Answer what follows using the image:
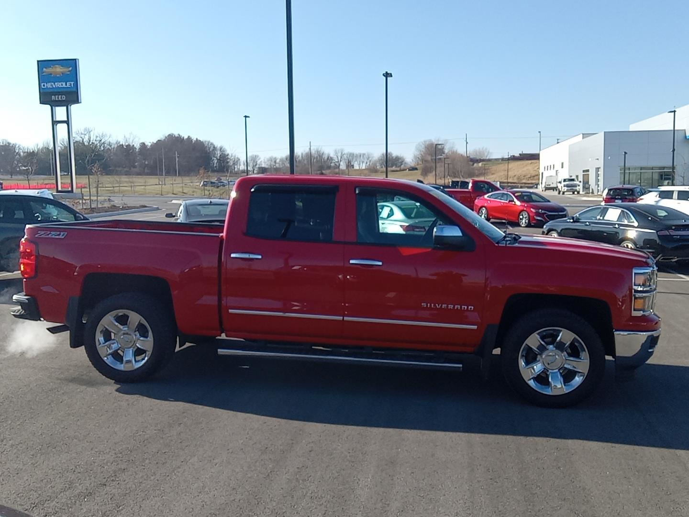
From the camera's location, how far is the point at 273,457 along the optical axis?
4535 millimetres

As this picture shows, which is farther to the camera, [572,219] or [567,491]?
[572,219]

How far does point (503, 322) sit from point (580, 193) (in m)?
76.0

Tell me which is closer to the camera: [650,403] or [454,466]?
[454,466]

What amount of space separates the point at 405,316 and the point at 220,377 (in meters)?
2.11

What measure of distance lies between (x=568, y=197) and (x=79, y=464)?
66.9m

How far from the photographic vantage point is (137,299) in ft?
20.1

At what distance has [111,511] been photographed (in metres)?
3.75

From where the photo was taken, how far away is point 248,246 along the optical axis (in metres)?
5.85

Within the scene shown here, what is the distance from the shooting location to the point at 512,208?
2658 centimetres

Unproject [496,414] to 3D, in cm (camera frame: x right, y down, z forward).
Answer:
(129, 133, 542)

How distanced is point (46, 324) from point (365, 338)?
17.6 ft

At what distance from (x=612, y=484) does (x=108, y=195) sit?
65646 mm

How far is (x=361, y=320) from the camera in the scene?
5699 mm

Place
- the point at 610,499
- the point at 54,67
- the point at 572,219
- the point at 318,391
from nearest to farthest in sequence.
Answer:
the point at 610,499
the point at 318,391
the point at 572,219
the point at 54,67

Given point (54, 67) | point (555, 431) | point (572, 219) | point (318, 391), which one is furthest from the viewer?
point (54, 67)

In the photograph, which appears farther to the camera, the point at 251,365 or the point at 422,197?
the point at 251,365

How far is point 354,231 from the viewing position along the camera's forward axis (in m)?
5.79

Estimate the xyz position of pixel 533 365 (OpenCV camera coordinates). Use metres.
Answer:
(1.66, 0.94, 5.57)

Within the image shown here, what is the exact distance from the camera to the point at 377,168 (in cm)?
6862

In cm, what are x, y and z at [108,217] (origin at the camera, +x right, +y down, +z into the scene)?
(-1234, -214, 3328)

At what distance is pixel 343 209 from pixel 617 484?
314cm

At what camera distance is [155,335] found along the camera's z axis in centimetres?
608
